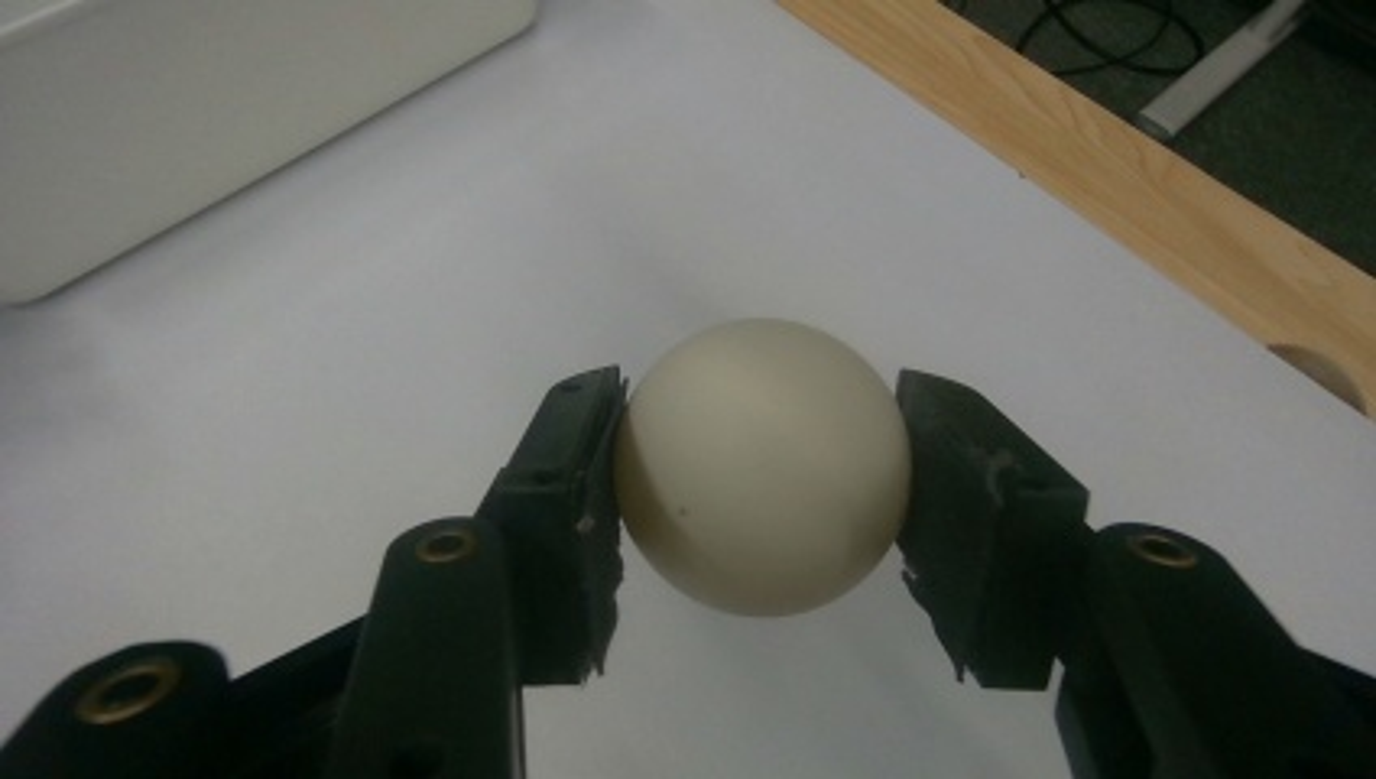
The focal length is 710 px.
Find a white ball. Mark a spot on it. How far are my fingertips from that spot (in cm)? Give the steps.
Where the fingertips would meet: at (742, 430), depth: about 11.2 cm
White ball: at (761, 436), depth: about 8.5 cm
Forward = object depth - fingertip depth = 8.5 - 11.2 = -2.7 cm
Right of the fingertips: about 0.0 cm
Down from the fingertips: about -0.1 cm
Straight-line distance = sqrt(forward^2 + right^2 + down^2) = sqrt((-2.7)^2 + 0.0^2 + (-0.1)^2) = 2.7 cm
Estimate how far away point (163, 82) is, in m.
0.24
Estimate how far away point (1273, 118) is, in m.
1.24
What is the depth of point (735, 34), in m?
0.36
